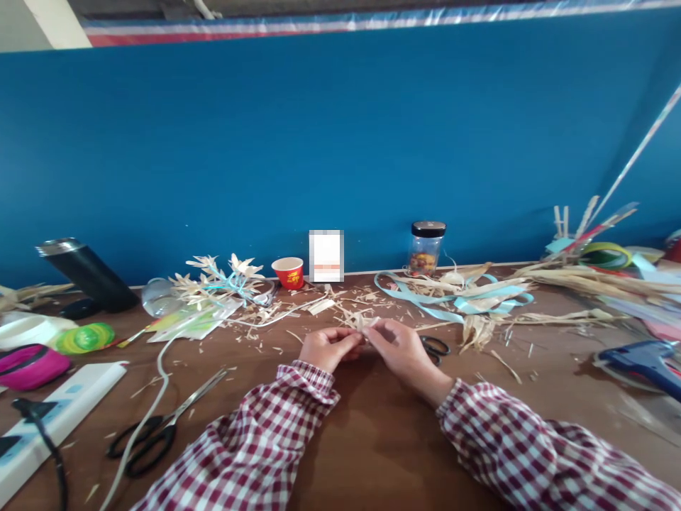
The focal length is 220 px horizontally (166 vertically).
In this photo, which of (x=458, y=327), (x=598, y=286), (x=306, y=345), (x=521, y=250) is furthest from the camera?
(x=521, y=250)

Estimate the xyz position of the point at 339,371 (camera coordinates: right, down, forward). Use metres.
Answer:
(-0.002, 0.238, 0.340)

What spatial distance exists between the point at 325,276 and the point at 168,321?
13.59 inches

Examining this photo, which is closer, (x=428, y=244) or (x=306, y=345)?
(x=306, y=345)

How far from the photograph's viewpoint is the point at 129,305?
1.701 ft

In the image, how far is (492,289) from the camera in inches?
18.56

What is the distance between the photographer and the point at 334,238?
1.687 ft

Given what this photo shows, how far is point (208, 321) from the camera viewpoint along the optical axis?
44.1 cm

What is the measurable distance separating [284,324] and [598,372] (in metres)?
0.499

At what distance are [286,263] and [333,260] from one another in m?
0.117

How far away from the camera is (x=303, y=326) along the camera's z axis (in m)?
0.429

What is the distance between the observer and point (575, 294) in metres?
0.486

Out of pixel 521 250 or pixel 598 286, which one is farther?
pixel 521 250

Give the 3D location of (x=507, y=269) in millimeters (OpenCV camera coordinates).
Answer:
(442, 49, 596)

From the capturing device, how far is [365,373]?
1.098ft

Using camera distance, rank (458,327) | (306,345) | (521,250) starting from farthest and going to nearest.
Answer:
(521,250) → (458,327) → (306,345)

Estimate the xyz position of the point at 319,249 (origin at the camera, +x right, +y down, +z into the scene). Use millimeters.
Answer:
(-48, -18, 508)

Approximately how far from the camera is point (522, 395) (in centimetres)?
29.7

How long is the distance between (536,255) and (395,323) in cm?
53.3

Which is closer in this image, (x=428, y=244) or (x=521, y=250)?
(x=428, y=244)

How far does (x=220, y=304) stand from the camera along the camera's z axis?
462 mm

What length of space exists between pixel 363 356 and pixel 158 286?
50.7 centimetres

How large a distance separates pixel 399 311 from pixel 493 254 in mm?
395
